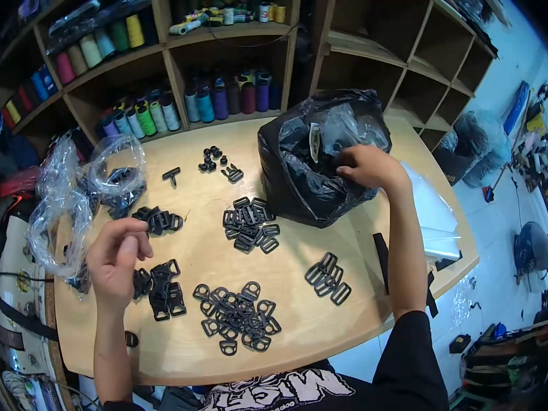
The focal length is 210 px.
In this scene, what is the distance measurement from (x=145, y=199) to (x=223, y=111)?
397 mm

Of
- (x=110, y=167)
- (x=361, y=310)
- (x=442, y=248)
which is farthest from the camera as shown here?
(x=110, y=167)

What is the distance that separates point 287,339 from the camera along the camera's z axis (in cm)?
31.7

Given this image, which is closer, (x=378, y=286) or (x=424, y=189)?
(x=378, y=286)

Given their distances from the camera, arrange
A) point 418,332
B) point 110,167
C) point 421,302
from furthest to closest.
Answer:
point 110,167 → point 421,302 → point 418,332

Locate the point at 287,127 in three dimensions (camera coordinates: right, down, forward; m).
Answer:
(0.024, -0.131, 0.339)

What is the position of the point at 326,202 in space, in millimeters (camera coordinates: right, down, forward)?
(90, -5, 356)

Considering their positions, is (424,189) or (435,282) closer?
(435,282)

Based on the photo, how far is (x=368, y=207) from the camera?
452 mm

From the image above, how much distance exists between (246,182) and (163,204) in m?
0.191

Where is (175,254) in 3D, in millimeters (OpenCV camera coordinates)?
(-188, 93, 367)

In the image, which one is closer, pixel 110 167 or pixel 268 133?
pixel 268 133

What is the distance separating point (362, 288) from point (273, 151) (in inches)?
12.07

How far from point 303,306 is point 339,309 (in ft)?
0.232

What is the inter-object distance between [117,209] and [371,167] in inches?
19.70

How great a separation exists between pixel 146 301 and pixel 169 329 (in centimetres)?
7.0

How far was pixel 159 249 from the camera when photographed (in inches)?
14.47

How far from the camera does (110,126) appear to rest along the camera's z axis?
51.4 cm

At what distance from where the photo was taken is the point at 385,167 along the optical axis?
28.2cm

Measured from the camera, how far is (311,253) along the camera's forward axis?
39.2 centimetres

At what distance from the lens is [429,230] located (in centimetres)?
38.4

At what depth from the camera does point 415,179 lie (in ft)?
1.630

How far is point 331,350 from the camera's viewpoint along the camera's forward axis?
31.5 centimetres
